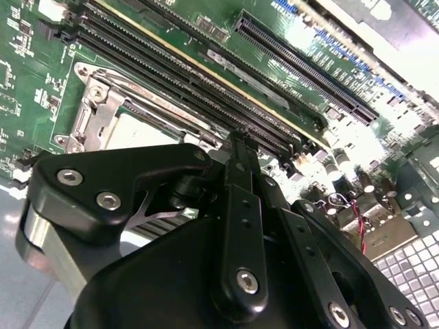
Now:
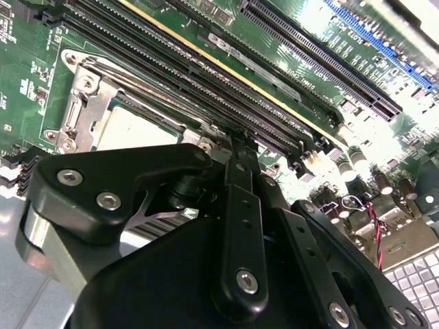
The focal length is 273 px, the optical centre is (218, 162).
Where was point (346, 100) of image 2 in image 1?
[329, 107]
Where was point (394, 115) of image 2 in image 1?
[371, 120]
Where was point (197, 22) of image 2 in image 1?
[197, 39]
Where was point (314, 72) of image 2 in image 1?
[301, 82]
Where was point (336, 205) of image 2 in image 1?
[324, 203]
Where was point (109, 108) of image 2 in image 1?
[116, 115]
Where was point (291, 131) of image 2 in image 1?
[281, 135]
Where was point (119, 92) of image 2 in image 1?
[125, 100]
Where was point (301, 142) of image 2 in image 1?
[291, 145]
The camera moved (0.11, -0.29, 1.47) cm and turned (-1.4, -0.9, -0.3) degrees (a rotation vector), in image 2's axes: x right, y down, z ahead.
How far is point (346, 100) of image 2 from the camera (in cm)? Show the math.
Same point in image 1: (329, 107)
Lens distortion: small
With the camera's turn undone = (329, 107) rotated by (1.4, 0.9, 0.3) degrees = (335, 100)
Shift in x = 335 - 346 = -11 px
Pixels from centre = 335 - 218 = 117 px
Depth = (focal length * move right - pixels from centre * move ahead) / shift = (273 * 0.11 - 117 * 1.47) / (-11) = (30.03 - 171.99) / (-11) = -141.96 / (-11) = 12.9 cm
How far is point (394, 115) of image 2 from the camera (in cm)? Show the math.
Same point in image 1: (371, 120)
Lens distortion: small
With the camera's turn undone = (371, 120) rotated by (1.4, 0.9, 0.3) degrees = (378, 114)
Shift in x = 378 - 394 = -16 px
Pixels from centre = 378 - 218 = 160 px
Depth = (focal length * move right - pixels from centre * move ahead) / shift = (273 * 0.11 - 160 * 1.47) / (-16) = (30.03 - 235.2) / (-16) = -205.17 / (-16) = 12.8 cm
